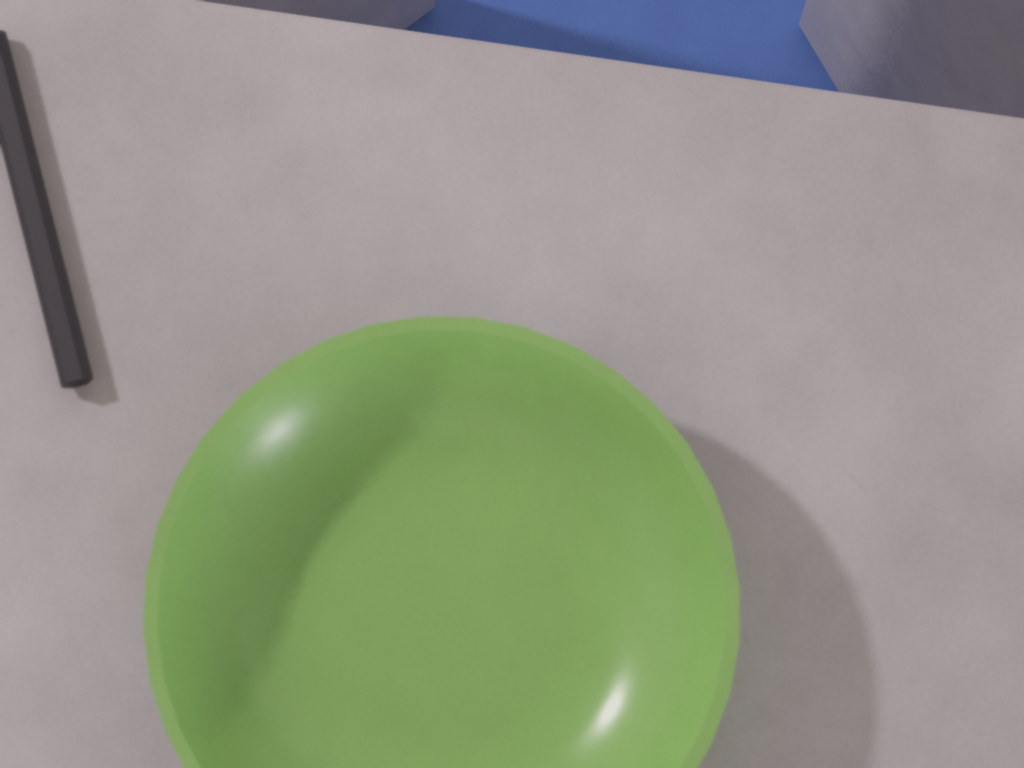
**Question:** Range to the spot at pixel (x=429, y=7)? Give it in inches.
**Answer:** 42.2 inches.

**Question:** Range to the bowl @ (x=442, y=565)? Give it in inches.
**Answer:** 19.9 inches.

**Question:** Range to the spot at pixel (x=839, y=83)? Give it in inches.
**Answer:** 41.6 inches.

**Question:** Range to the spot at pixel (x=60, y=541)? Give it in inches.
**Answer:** 20.2 inches.

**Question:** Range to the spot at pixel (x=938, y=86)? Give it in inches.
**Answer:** 36.1 inches.

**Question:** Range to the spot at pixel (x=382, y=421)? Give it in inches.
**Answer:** 20.0 inches.

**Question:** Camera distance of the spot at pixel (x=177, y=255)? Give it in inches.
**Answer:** 20.6 inches.

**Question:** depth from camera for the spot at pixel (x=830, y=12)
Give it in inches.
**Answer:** 39.8 inches.

